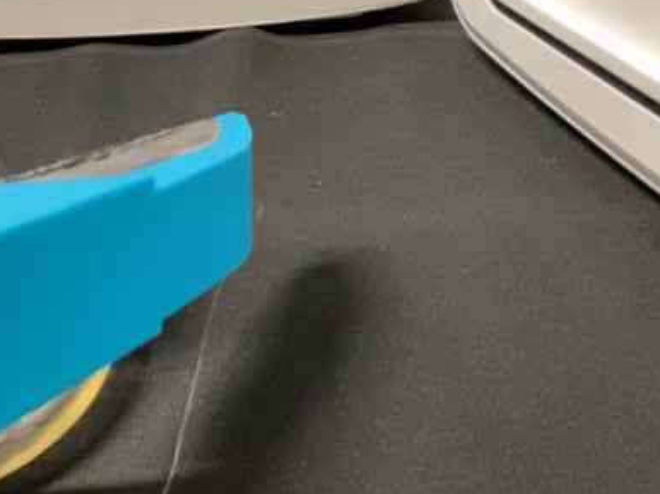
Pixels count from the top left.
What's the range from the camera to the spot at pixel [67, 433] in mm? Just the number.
178

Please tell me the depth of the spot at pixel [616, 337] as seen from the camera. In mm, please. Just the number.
189

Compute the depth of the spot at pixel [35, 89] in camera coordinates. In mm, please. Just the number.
312

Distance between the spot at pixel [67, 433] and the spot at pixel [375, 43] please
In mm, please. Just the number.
209

